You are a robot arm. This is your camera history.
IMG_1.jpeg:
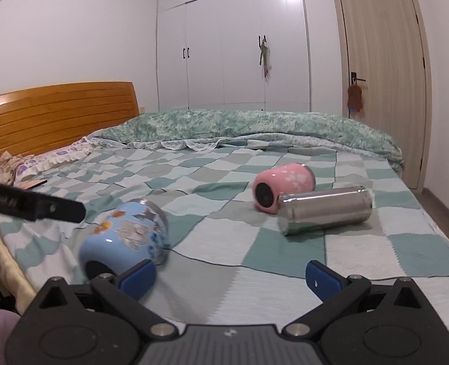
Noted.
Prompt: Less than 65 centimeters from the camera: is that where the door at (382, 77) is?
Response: No.

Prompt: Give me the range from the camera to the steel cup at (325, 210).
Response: 32.0 centimeters.

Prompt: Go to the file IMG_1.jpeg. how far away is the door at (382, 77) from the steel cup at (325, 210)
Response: 212.0 centimeters.

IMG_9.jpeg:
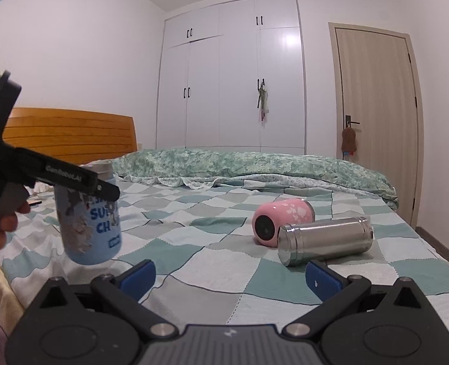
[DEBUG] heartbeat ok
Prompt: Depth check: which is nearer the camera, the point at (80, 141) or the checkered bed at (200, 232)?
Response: The checkered bed at (200, 232).

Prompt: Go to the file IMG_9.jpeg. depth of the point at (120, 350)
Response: 4.1 centimeters.

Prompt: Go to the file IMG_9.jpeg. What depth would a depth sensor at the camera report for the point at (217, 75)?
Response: 240.4 centimeters.

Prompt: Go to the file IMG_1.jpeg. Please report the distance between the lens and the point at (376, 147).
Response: 83.1 centimeters.

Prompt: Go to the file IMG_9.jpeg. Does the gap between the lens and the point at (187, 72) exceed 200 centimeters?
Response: Yes.

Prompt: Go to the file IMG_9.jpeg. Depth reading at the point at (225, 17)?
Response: 229.0 centimeters.

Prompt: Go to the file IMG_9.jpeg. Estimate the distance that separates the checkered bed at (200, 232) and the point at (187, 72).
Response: 256.2 centimeters.

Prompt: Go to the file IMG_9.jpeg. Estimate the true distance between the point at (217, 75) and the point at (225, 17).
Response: 82.4 centimeters.

